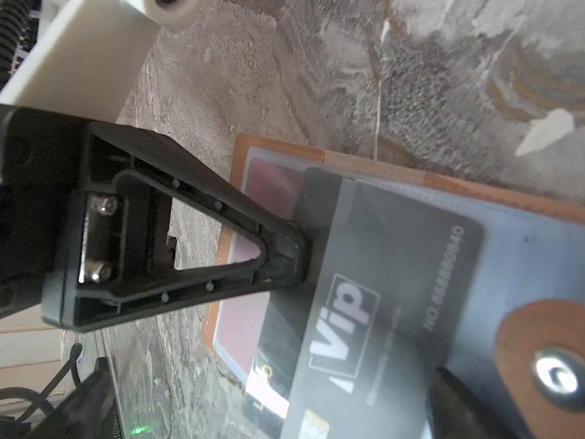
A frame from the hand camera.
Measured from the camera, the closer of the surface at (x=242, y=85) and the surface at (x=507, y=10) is the surface at (x=507, y=10).
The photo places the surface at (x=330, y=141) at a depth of 147 mm.
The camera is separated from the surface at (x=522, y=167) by 93 mm.
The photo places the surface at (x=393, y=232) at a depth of 111 mm.
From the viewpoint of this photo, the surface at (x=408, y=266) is 107 mm away.
